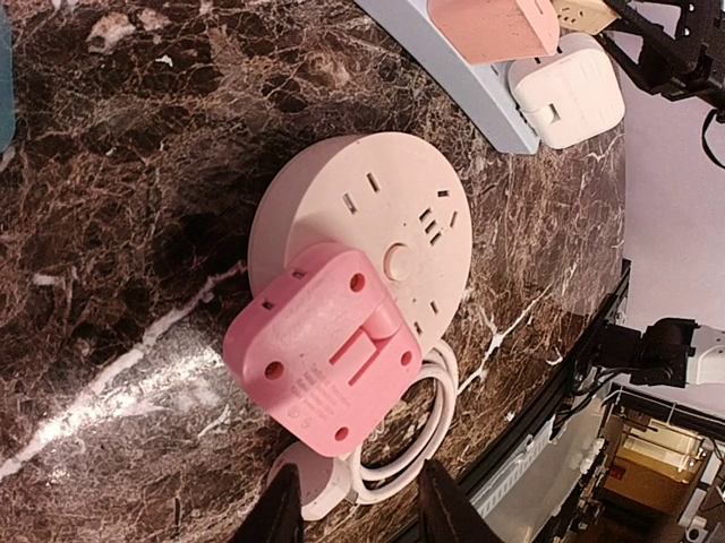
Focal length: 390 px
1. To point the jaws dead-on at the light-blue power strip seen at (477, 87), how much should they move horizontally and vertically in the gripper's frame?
It's 5.8 cm right and 10.1 cm up.
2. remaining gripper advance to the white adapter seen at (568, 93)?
Estimated 12.7 cm.
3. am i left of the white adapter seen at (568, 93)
Yep.
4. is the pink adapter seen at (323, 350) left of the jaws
Yep.
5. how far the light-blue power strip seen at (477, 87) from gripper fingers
Looks like 17.6 cm.
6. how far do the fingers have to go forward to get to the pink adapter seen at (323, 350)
Close to 3.1 cm.
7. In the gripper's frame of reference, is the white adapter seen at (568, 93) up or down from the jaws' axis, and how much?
Move 10.5 cm up.
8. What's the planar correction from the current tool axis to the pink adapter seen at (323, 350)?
It's 1.1 cm left and 2.0 cm up.
